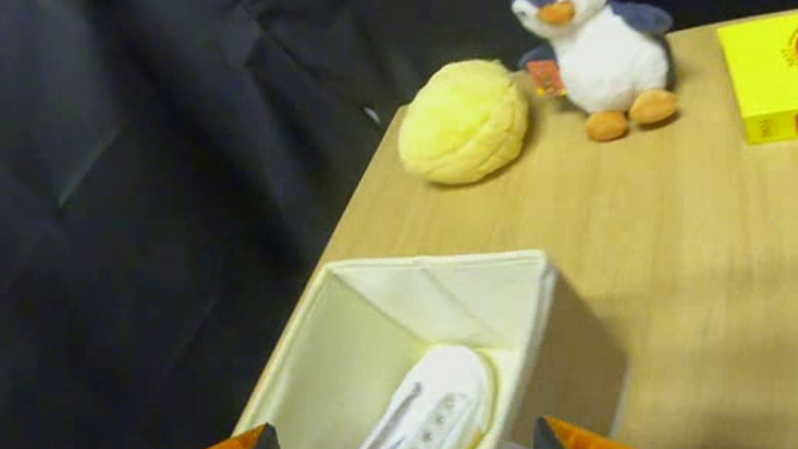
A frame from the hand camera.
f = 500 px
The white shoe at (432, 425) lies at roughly 350 mm from the camera.
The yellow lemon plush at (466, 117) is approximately 136 mm in width.
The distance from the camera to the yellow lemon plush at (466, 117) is 508 mm.
